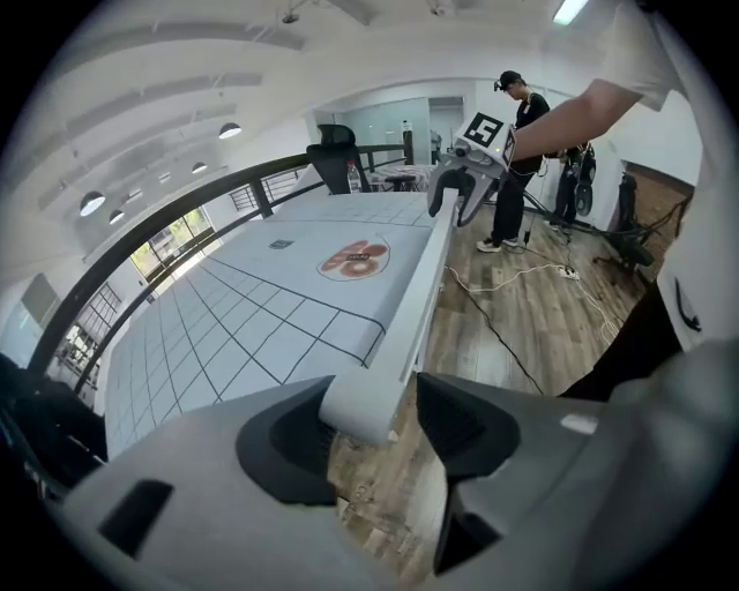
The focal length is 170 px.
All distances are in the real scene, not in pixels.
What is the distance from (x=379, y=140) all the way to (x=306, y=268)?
16.508 feet

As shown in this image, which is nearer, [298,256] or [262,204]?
[298,256]

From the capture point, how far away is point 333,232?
44.9cm

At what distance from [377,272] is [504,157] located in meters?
0.283

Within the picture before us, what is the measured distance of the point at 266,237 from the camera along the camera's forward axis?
1.735 ft

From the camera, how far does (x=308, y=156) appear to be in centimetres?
82.9

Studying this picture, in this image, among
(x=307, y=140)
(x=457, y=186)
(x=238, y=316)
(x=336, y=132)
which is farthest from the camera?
(x=307, y=140)

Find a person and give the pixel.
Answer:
(521, 151)

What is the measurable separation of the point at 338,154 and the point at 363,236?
3.363ft

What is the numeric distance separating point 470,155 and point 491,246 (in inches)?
70.69

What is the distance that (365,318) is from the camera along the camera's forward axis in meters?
0.221

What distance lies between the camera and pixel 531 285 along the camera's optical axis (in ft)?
3.872

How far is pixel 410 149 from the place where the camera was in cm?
257.8

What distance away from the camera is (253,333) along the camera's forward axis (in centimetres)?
22.2

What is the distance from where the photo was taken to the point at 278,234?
52.0 cm

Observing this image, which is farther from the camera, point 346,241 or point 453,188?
point 346,241

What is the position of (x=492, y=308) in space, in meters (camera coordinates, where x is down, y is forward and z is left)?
(0.111, 1.095, -0.829)

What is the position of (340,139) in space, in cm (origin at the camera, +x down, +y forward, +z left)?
(-107.3, 96.8, 24.2)
